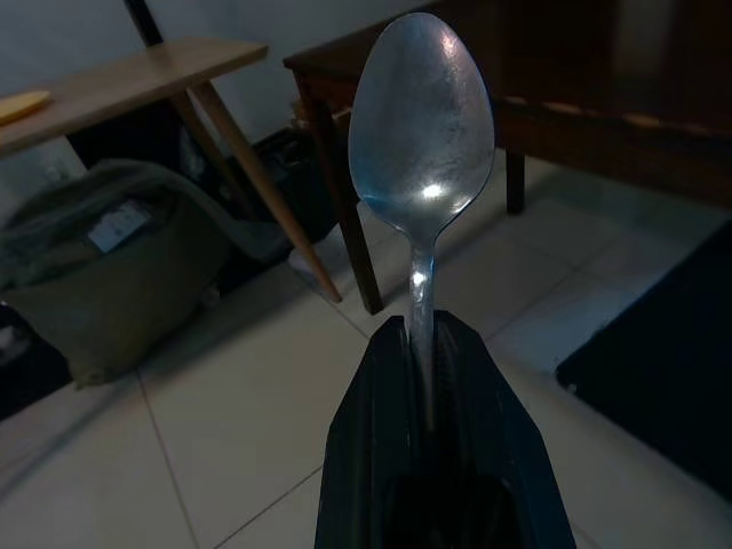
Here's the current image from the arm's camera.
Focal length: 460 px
[INFO] true distance point (428,129) to point (476,344): 6cm
[INFO] point (479,184) distance from viewpoint: 12cm
[INFO] point (156,496) depth from viewpoint: 92cm
[INFO] estimated 3D distance, point (305,76) to point (156,496): 86cm
[INFO] point (438,363) ↔ point (224,514) distance: 93cm
